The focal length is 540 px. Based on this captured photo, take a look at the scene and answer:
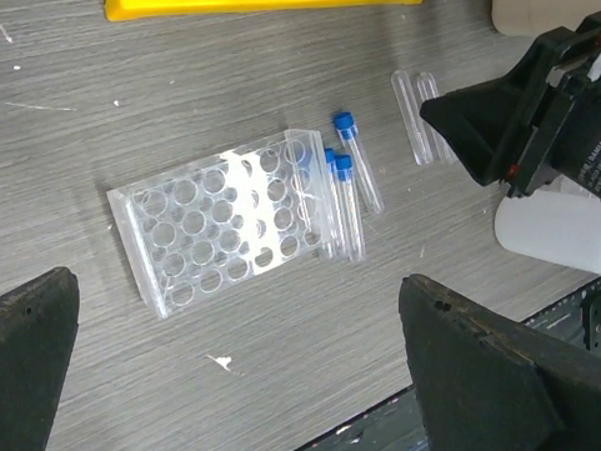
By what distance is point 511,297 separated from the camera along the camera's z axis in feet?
1.775

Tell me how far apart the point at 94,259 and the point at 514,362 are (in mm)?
271

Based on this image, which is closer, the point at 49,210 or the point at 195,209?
the point at 49,210

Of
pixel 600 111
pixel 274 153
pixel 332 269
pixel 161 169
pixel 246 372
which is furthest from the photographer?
pixel 332 269

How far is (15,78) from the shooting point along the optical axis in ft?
0.885

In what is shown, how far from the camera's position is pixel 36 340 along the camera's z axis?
114mm

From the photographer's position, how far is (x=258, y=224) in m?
0.348

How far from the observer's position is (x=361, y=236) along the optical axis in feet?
1.353

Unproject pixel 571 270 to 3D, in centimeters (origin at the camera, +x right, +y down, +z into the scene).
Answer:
(27.8, 4.6, 58.8)

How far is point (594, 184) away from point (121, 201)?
0.852 feet

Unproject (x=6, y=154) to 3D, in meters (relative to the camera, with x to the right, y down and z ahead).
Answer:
(-0.158, -0.038, 0.274)

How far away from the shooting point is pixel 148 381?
0.346 meters

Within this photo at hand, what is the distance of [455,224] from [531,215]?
0.063m

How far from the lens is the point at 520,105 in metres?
0.313

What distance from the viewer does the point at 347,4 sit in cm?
37.1

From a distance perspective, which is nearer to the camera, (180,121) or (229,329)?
(180,121)

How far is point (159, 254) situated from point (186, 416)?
0.124 metres

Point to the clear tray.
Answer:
(216, 223)
